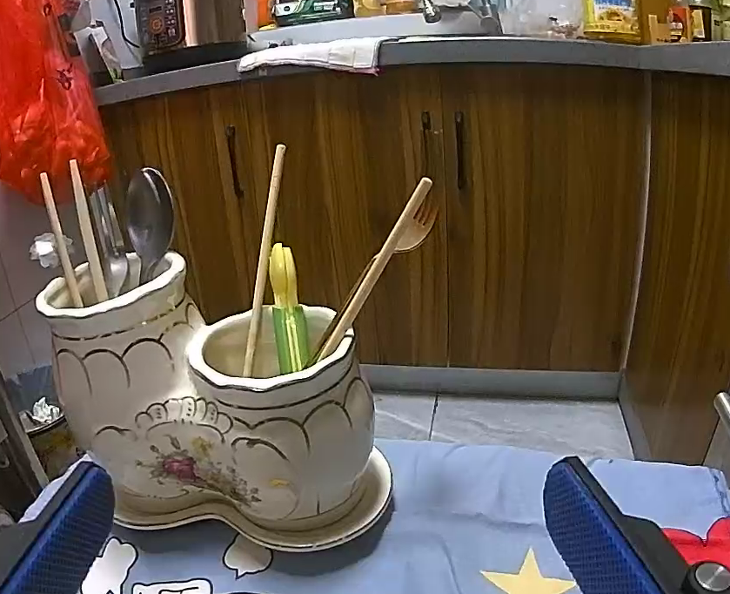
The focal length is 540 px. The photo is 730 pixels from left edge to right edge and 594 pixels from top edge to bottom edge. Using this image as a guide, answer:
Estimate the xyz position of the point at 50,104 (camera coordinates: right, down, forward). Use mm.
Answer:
(-574, -364, 822)

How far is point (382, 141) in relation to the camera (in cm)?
101.1

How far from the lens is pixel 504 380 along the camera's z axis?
3.900 ft

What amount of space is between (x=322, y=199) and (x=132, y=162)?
0.461 m

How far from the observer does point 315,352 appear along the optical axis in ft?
0.911

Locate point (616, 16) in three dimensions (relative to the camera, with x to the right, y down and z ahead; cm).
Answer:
(63.8, -70.1, 110.0)

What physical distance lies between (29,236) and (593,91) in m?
1.146

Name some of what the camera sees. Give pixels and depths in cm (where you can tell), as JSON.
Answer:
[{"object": "cream ceramic double-pot utensil holder", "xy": [207, 419], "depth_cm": 23.8}, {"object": "metal spoon", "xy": [148, 223], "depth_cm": 26.7}, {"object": "gold fork", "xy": [414, 233]}, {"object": "yellow-green utensil", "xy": [287, 306], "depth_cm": 28.2}]

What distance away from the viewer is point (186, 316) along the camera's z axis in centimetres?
26.0

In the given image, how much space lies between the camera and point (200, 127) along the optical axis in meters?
1.066

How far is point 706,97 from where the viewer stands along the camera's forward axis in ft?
1.997

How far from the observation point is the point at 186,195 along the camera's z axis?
1.142 metres

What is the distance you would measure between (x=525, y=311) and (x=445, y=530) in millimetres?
887

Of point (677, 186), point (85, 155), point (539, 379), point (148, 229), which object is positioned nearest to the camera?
point (148, 229)

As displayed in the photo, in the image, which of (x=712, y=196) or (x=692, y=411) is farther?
(x=692, y=411)

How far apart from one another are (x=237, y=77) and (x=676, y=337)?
0.937 m

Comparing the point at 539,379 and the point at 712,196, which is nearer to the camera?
the point at 712,196

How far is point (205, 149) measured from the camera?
1.086m
